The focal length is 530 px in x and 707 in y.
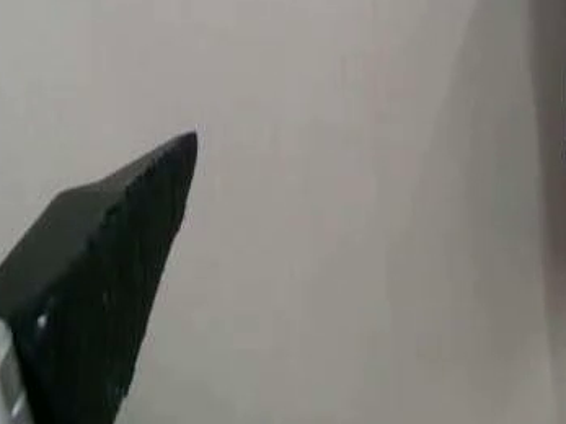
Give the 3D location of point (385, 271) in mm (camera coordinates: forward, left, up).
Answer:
(452, -90, -39)

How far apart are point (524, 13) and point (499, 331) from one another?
0.22m

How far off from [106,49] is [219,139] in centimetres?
9.4

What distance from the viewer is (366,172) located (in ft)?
1.40

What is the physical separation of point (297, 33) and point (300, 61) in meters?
0.02

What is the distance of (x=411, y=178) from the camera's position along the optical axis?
1.408 ft

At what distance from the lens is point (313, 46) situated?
1.312 ft

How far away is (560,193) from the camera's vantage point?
435 mm

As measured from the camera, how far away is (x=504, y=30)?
1.296 ft

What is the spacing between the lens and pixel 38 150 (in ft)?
1.39

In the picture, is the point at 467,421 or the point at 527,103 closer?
the point at 527,103

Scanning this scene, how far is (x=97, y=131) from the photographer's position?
1.374 ft

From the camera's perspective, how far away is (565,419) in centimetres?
49.8

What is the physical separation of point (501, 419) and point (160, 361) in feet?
1.04

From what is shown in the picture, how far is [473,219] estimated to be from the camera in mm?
439

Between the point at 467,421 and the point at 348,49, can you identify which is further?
the point at 467,421

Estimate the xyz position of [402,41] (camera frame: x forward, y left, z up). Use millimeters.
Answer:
(398, -94, 100)

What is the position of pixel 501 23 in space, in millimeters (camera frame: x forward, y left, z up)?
(393, -175, 113)

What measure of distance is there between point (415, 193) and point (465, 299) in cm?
9.3

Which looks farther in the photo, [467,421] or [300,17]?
[467,421]

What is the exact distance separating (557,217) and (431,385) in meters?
0.16
